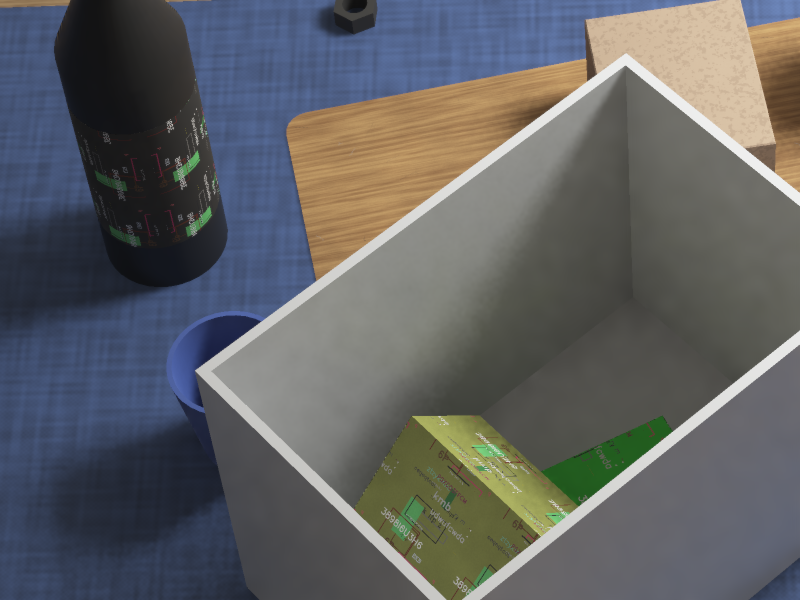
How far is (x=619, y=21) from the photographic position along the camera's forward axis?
1.879 meters

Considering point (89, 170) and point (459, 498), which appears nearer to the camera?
point (459, 498)

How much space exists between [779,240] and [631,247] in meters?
0.171

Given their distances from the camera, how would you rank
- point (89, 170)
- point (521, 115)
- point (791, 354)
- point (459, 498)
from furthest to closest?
1. point (521, 115)
2. point (89, 170)
3. point (459, 498)
4. point (791, 354)

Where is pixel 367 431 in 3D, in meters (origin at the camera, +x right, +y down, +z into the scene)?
(-0.018, 0.073, 1.720)

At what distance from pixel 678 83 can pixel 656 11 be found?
0.058m

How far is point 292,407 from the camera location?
5.404 feet

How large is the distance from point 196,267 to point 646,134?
1.057 ft

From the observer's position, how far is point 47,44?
199.7cm

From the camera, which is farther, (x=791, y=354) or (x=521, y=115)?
(x=521, y=115)

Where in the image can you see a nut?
(355, 19)

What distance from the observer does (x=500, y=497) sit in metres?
1.645

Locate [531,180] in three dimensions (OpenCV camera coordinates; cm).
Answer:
(7.1, -6.5, 167.1)

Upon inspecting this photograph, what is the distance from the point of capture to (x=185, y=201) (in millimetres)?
1819

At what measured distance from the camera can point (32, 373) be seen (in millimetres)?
1847

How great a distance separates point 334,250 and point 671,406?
23.6cm

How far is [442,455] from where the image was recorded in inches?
65.61

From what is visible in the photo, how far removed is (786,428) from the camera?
160.4 centimetres
